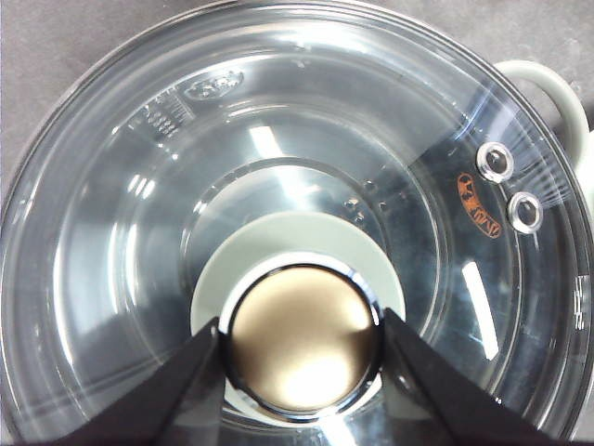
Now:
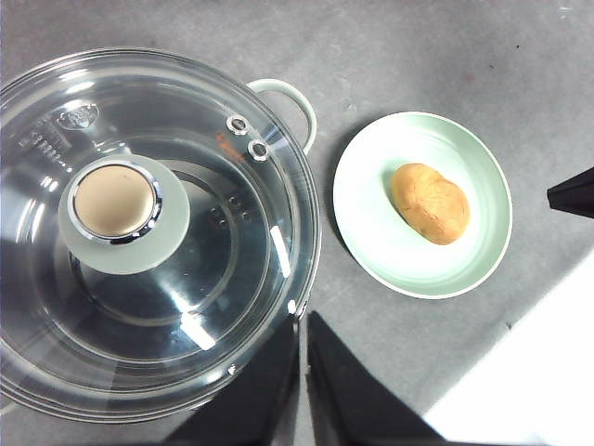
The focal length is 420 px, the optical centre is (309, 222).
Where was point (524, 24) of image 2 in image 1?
out of view
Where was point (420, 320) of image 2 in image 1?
out of view
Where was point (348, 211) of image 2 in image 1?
hidden
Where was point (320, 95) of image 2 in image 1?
[534, 59]
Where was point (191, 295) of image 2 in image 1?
hidden
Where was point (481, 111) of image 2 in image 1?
out of view
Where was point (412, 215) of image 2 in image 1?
out of view
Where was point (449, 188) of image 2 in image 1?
out of view
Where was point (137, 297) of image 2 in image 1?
hidden
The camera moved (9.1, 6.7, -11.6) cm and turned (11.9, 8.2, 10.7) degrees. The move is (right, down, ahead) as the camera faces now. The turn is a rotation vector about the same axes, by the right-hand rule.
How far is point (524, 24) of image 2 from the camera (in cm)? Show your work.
Same point in image 1: out of view, so can't triangulate
Estimated depth: about 56.0 cm
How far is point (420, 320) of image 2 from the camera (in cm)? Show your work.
Same point in image 1: out of view, so can't triangulate
Estimated depth: about 45.0 cm
